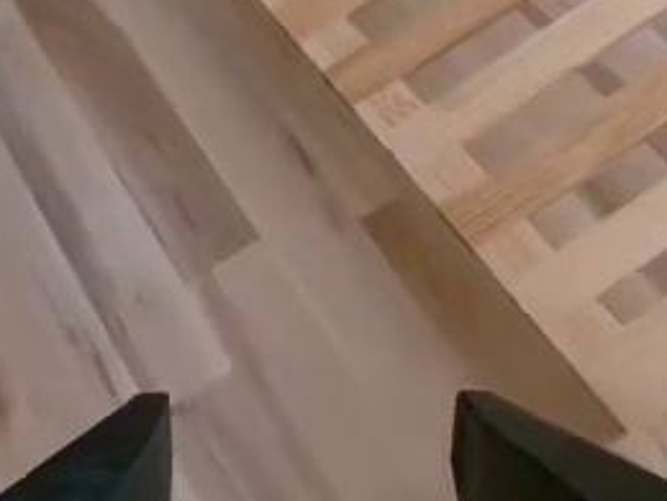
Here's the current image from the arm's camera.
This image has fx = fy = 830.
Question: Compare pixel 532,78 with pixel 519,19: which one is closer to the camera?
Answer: pixel 532,78

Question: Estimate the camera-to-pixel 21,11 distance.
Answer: about 47.7cm

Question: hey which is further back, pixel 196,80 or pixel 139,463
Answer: pixel 196,80

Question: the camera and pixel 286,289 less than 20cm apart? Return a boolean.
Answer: false

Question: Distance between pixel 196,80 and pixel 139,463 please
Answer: about 39.0cm

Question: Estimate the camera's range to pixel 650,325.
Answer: about 20.5cm

